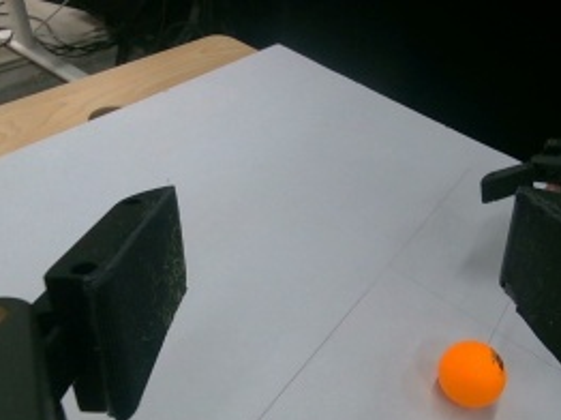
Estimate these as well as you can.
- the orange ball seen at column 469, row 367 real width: 3.8 centimeters
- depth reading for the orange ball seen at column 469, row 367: 27.2 centimeters
